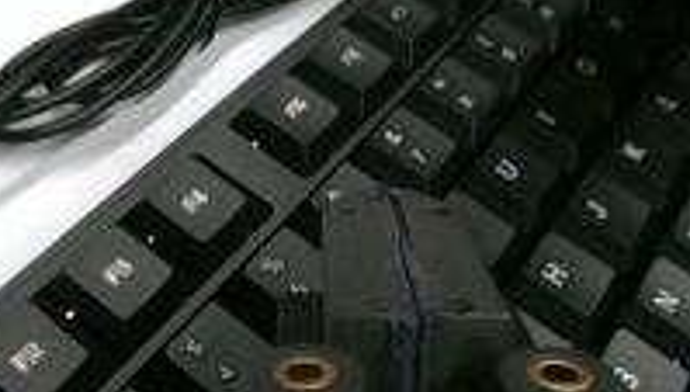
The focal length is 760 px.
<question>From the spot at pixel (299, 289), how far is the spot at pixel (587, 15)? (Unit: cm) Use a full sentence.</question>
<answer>The segment joining the spot at pixel (299, 289) and the spot at pixel (587, 15) has a length of 10.9 centimeters.</answer>
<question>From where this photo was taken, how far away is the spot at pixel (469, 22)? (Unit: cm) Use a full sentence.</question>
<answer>The camera is separated from the spot at pixel (469, 22) by 17.7 centimeters.</answer>
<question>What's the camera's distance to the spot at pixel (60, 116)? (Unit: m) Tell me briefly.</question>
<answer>The spot at pixel (60, 116) sits 0.166 meters from the camera.</answer>
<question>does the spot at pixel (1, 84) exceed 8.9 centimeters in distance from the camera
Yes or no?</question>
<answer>yes</answer>
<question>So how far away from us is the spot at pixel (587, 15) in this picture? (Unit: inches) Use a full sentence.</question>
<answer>The spot at pixel (587, 15) has a depth from the camera of 7.4 inches.</answer>
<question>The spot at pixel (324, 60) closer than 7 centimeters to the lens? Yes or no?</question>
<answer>no</answer>
